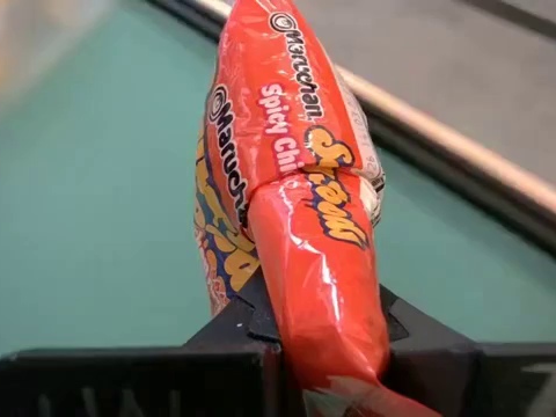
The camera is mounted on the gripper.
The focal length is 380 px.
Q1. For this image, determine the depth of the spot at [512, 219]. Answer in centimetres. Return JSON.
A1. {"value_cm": 23.8}

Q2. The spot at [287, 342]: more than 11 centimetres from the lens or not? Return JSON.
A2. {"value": false}

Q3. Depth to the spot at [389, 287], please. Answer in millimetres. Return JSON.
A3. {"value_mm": 238}

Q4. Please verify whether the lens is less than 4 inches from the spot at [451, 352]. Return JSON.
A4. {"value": true}

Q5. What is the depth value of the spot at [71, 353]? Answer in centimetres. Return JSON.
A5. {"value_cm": 3.6}

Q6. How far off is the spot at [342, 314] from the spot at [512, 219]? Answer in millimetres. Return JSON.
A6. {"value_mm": 225}

